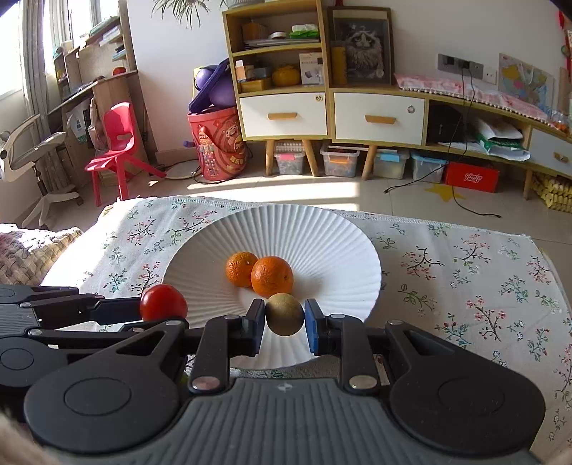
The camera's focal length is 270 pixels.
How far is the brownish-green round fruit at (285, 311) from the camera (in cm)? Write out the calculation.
True span ~ 2.2 cm
Endpoints: (285, 293), (285, 336)
Span in pixels = 336 - 293 = 43 px
Distance from the camera = focal length * true span / span in pixels = 270 * 2.2 / 43 = 13.8 cm
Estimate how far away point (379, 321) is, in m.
0.233
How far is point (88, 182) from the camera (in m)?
1.549
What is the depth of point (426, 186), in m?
1.031
